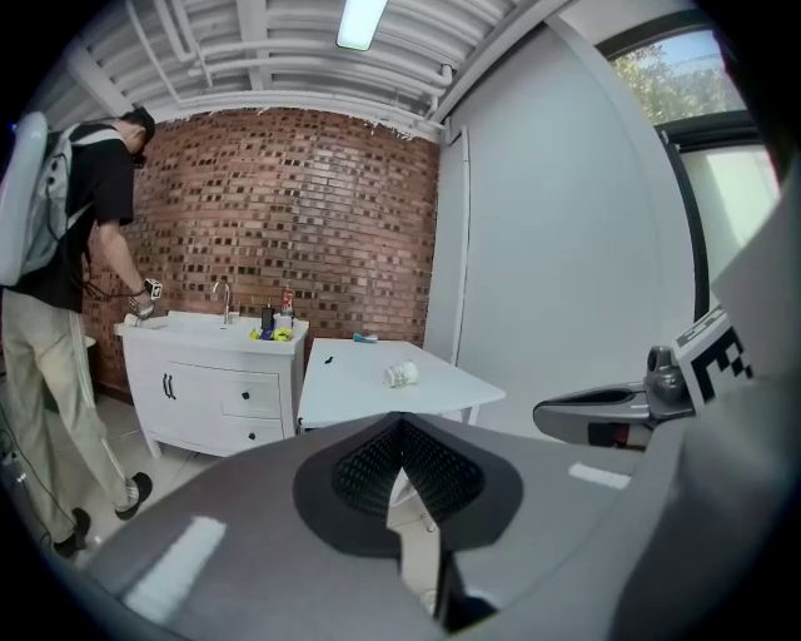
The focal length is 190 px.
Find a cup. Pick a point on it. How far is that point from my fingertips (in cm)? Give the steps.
Where the fingertips would meet: pixel (413, 406), depth ~ 11.0 cm
Cup: pixel (402, 374), depth ~ 53.3 cm
Forward = object depth - fingertip depth = 53.3 - 11.0 = 42.3 cm
Right of the fingertips ~ -0.2 cm
Down from the fingertips ~ 10.7 cm
Distance = sqrt(forward**2 + right**2 + down**2) = sqrt(42.3**2 + (-0.2)**2 + 10.7**2) = 43.6 cm
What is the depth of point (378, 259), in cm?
125.9
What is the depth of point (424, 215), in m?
1.341
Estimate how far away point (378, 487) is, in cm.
7.2
